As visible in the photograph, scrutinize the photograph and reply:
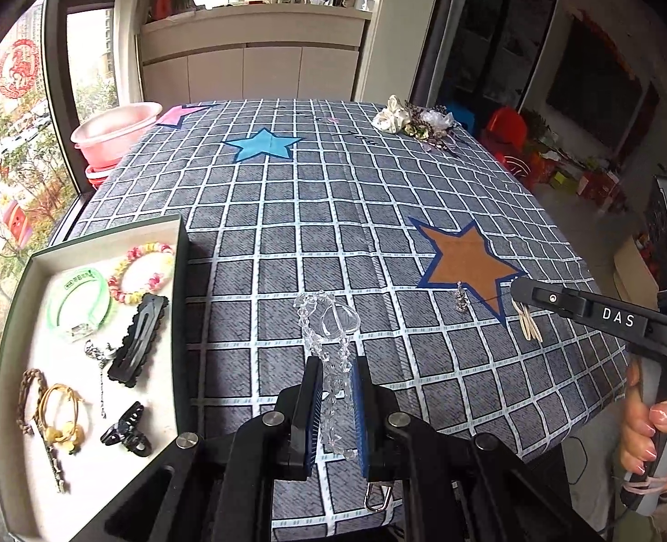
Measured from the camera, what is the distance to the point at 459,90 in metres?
1.490

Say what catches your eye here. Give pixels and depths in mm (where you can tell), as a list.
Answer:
- tray (178,272): 195 mm
- clear bead chain (330,345)

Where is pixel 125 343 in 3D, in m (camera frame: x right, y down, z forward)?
(-0.158, 0.051, 0.165)

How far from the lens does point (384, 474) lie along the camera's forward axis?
6.1 cm

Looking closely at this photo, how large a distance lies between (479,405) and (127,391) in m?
0.268

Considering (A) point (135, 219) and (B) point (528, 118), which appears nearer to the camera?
(A) point (135, 219)

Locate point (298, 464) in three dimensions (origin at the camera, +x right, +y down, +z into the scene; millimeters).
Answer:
(-10, 51, 62)

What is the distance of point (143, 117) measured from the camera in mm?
852

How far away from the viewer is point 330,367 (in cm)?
18.9

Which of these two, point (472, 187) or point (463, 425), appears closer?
point (463, 425)

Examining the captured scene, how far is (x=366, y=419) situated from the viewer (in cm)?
7.6

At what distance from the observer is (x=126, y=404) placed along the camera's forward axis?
14.2cm

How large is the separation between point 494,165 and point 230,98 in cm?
130.3

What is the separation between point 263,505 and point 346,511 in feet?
0.420

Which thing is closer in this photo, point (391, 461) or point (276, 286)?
point (391, 461)

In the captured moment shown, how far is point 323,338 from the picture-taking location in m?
0.204

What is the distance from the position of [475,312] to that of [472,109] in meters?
1.801

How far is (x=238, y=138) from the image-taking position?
41.0cm
